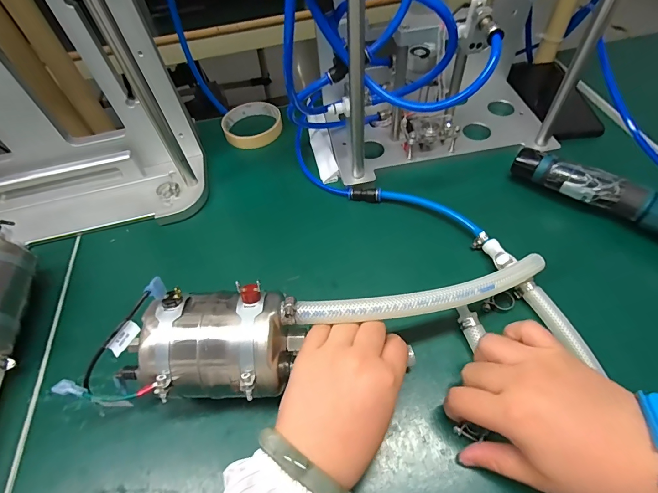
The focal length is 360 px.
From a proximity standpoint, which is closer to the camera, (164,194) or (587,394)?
(587,394)

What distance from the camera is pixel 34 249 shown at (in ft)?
1.370

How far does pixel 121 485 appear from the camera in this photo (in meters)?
0.278

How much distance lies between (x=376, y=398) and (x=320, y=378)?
1.50 inches

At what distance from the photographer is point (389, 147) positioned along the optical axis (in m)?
0.468

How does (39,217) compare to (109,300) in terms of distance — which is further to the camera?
(39,217)

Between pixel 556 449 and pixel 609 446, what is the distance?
0.027 metres

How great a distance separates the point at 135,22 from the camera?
35.2 cm

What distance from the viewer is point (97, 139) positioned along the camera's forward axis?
43.4cm

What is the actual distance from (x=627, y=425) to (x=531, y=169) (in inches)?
10.99

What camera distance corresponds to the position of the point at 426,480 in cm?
26.8

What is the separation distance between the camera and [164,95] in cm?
40.8

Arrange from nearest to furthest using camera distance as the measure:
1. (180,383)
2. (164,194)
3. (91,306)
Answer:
(180,383)
(91,306)
(164,194)

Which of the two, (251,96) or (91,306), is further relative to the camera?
(251,96)

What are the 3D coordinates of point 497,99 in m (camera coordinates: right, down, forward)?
(0.236, -0.207, 0.510)

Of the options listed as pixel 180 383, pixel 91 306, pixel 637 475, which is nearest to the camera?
pixel 637 475

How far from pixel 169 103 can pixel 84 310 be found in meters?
0.246

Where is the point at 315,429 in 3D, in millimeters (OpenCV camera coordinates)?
(-8, 112, 223)

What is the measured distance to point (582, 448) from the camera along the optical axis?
211 millimetres

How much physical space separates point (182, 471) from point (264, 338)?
0.427 ft

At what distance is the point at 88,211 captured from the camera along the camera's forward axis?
454 mm

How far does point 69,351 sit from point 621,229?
575 mm

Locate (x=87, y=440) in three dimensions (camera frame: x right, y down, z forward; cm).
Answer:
(-19.8, 16.0, 29.8)
